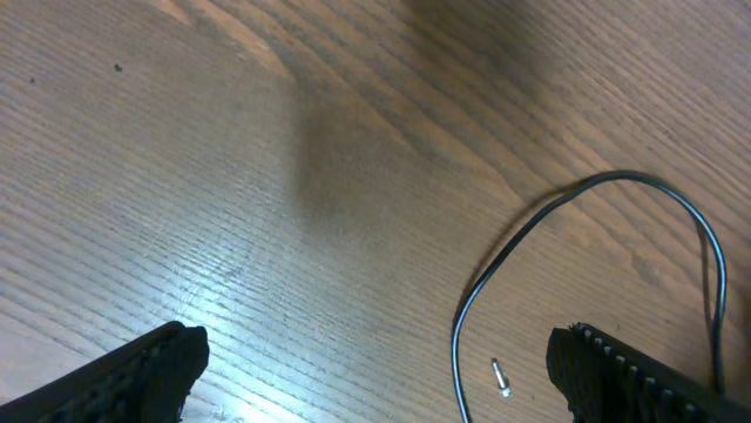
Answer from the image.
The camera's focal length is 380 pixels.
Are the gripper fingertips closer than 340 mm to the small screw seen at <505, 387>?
Yes.
